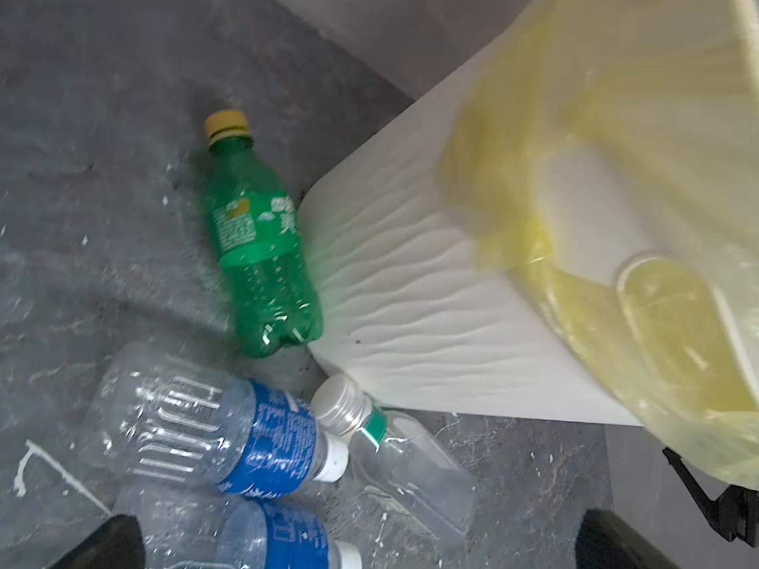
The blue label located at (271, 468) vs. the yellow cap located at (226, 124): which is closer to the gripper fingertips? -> the blue label
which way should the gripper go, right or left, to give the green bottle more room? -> right
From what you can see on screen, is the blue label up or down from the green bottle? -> down
